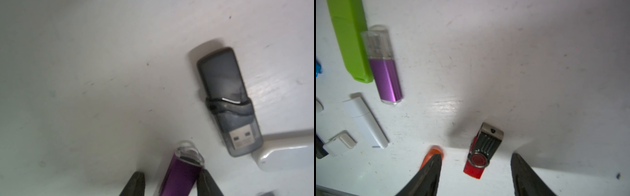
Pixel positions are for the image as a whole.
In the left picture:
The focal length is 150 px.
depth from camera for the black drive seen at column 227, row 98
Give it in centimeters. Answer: 6.8
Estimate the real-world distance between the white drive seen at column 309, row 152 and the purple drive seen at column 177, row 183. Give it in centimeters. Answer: 7.4
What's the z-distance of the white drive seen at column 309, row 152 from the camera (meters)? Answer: 0.076
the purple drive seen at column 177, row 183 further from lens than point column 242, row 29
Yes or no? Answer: Yes
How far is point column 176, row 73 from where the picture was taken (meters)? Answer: 0.073
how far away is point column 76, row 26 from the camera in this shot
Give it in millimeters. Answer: 71
